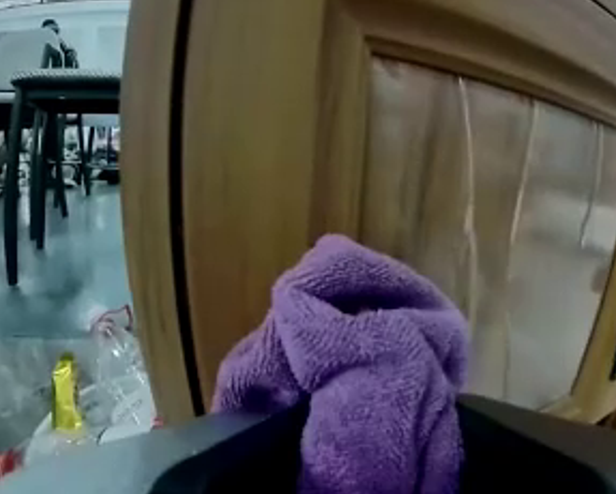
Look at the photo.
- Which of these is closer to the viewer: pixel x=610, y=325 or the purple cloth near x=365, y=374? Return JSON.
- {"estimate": "purple cloth near x=365, y=374"}
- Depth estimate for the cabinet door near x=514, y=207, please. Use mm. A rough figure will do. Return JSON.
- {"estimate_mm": 115}
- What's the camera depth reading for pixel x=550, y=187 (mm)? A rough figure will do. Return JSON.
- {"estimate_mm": 117}
